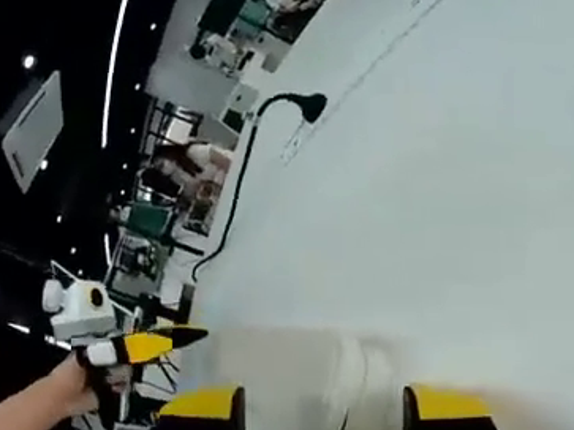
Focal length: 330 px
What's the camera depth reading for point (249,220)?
about 48.9 cm
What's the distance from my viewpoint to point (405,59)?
about 23.3 cm
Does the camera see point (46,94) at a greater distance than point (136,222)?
yes
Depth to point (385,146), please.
about 21.6 cm
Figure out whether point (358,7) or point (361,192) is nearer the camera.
point (361,192)
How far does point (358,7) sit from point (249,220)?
about 36.4 cm
